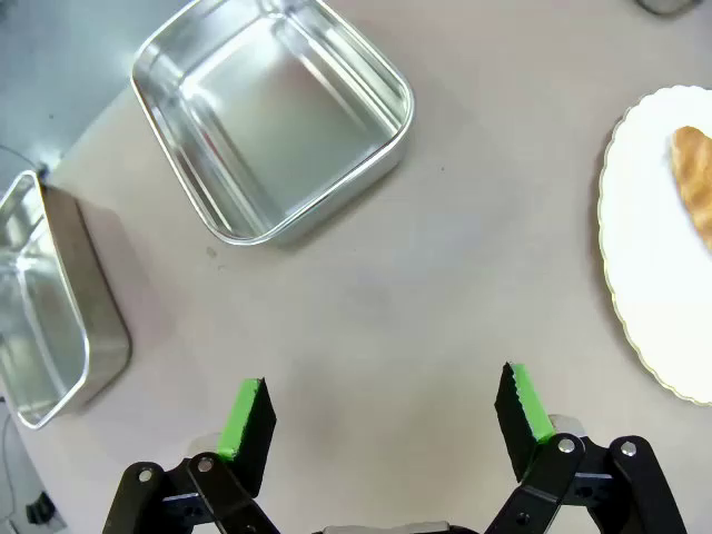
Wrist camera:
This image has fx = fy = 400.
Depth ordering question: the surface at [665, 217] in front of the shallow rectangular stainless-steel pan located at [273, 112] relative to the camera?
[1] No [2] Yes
[2] Yes
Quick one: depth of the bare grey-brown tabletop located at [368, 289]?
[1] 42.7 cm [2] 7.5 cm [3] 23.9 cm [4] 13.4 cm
[3] 23.9 cm
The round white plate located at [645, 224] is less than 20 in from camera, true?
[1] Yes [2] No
[1] Yes
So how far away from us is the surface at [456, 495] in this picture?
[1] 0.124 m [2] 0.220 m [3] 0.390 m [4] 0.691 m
[2] 0.220 m
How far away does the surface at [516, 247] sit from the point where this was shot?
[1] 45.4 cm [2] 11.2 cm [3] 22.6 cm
[3] 22.6 cm
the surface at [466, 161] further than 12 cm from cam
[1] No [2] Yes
[2] Yes
